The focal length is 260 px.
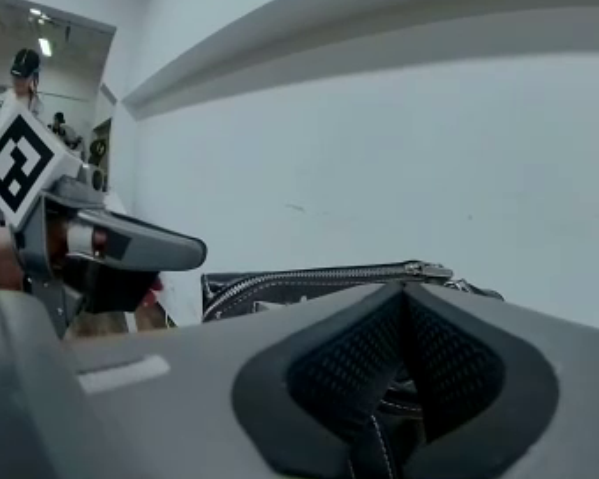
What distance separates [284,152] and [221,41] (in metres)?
0.422

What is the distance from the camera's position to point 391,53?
1.348 feet

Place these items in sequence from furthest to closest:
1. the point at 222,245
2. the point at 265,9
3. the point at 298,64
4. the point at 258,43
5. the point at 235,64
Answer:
the point at 222,245
the point at 235,64
the point at 258,43
the point at 298,64
the point at 265,9

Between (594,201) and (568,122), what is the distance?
0.128 m

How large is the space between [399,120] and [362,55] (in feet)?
0.599

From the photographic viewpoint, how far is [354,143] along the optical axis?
0.526m

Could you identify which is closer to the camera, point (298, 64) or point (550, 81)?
point (550, 81)

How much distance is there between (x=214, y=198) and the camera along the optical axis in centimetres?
106.6

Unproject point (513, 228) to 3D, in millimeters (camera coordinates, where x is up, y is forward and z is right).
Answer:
(-2, 325, 321)

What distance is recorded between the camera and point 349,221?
57.8 cm

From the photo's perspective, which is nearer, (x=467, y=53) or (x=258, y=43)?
(x=467, y=53)

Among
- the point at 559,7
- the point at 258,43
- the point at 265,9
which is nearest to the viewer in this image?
the point at 559,7

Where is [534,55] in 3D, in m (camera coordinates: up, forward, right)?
(0.264, 0.222, 0.338)

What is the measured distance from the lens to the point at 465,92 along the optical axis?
325mm

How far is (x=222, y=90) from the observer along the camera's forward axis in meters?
0.937

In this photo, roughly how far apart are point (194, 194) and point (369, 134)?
92.9 centimetres

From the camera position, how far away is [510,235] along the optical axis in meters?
0.332

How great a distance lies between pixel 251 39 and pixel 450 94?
24.59 inches

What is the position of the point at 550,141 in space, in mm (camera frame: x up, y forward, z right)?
(122, 248, 353)

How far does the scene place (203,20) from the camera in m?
0.699

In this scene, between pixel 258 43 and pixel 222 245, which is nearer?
pixel 258 43

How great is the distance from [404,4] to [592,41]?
1.204 feet

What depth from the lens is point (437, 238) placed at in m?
0.431
